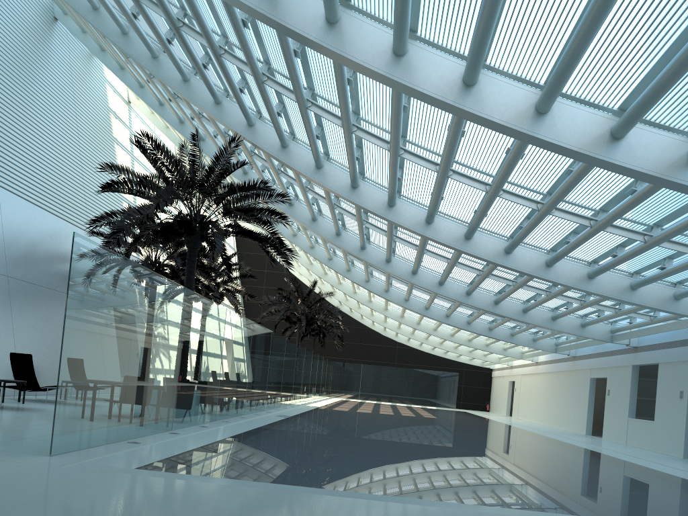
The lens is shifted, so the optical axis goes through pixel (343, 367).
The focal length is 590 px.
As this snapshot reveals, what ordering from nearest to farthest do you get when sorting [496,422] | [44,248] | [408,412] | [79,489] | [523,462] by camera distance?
[79,489], [523,462], [44,248], [496,422], [408,412]

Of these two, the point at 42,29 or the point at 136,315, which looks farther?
the point at 42,29

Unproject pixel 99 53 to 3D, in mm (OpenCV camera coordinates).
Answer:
(-8538, -10933, 20422)

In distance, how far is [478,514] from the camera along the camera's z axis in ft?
18.9

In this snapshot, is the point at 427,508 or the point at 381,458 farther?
the point at 381,458

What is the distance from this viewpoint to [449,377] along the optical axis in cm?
4259

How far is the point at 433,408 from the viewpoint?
40.0 metres

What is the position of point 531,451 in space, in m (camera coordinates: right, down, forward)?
(4.51, 2.02, 14.06)

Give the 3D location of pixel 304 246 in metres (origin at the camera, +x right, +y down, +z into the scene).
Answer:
(-1.77, -5.31, 25.89)

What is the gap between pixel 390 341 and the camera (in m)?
44.3

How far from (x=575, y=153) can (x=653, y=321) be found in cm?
1053

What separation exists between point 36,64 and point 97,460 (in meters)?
17.7

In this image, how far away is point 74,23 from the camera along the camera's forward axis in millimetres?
20510

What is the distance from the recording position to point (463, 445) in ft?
45.8

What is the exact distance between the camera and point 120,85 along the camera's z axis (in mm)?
25880

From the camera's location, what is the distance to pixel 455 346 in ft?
121

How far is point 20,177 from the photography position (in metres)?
17.3

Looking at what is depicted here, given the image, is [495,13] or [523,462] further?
[523,462]

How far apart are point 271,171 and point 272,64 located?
8.30m

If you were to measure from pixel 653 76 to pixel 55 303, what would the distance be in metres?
17.2

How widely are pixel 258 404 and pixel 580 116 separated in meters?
13.0

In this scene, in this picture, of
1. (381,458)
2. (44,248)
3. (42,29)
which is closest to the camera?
(381,458)

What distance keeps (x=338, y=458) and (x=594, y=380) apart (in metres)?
16.9
